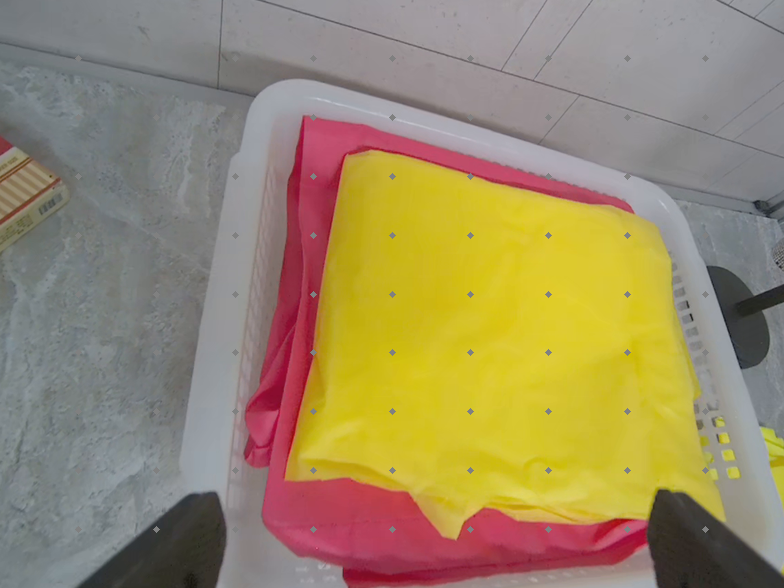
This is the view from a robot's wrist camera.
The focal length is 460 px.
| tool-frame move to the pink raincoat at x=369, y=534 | left by 3.4cm / down by 11.7cm / forward by 6.7cm |
